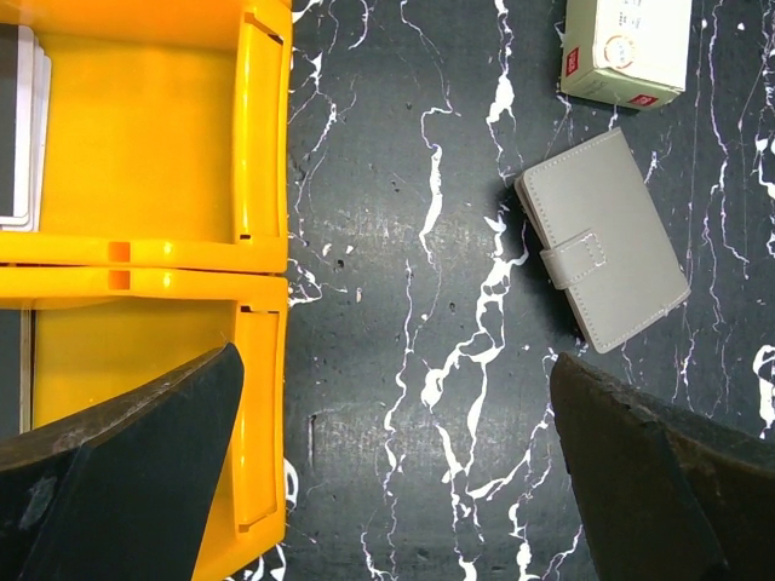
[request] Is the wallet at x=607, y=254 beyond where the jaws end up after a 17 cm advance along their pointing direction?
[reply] no
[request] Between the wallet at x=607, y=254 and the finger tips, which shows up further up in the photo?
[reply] the wallet at x=607, y=254
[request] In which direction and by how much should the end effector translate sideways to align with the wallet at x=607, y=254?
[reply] right 11.1 cm
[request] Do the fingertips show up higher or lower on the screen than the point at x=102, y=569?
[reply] higher
